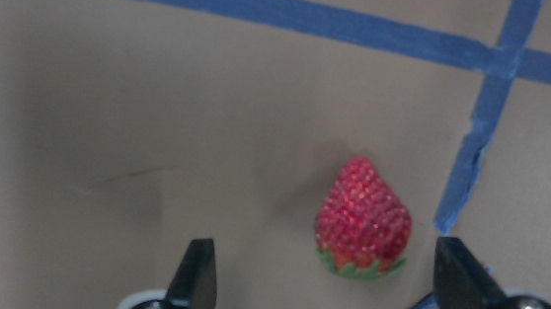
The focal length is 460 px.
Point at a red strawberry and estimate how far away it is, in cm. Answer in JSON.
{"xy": [363, 220], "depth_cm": 13.7}
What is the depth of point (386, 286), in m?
0.172
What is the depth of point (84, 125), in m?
0.151
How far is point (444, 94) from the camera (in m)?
0.150
